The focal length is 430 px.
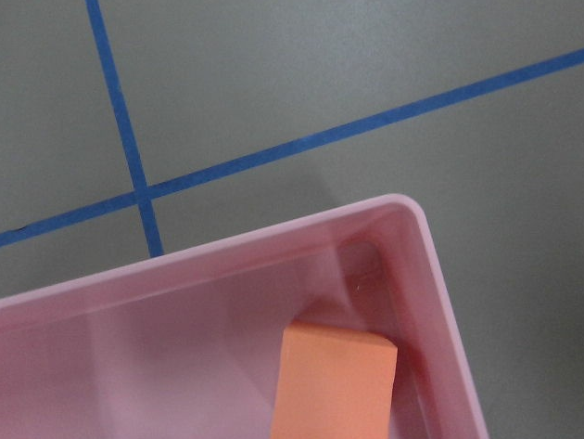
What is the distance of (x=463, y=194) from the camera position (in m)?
0.294

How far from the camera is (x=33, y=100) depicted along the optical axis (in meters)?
0.328

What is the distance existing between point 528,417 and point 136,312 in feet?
0.879

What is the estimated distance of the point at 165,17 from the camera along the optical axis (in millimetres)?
328

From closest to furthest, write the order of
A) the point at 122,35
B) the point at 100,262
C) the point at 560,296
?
the point at 560,296 < the point at 100,262 < the point at 122,35

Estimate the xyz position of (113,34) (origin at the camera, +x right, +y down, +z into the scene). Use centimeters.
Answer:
(-13.8, -14.3, 33.0)

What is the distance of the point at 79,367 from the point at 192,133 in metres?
0.182

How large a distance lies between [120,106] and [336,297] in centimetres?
21.4

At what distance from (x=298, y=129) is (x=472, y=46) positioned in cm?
13.8

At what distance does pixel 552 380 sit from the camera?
0.275 m

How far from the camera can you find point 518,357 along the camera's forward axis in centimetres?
27.8

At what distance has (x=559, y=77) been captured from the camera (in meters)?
0.299

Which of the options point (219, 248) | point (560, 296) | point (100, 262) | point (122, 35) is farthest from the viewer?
point (122, 35)

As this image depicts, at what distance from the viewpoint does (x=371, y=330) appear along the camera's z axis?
0.283 meters

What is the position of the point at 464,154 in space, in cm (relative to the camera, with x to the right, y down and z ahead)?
(12.1, -4.5, 29.8)

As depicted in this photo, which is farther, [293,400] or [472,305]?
[472,305]

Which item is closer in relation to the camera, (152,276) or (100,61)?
(152,276)

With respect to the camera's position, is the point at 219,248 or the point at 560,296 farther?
the point at 560,296

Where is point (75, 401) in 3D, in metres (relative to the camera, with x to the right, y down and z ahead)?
(-0.148, 0.124, 0.292)

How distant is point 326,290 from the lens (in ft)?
0.946

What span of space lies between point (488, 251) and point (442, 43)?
0.153 metres

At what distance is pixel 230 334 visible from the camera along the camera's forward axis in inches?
11.41

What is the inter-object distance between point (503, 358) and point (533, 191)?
0.114 meters
